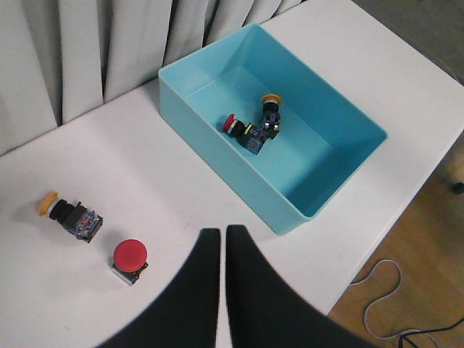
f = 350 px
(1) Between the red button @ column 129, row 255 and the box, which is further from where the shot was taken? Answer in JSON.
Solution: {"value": "box"}
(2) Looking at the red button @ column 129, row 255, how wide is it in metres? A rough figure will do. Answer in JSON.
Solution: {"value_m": 0.04}
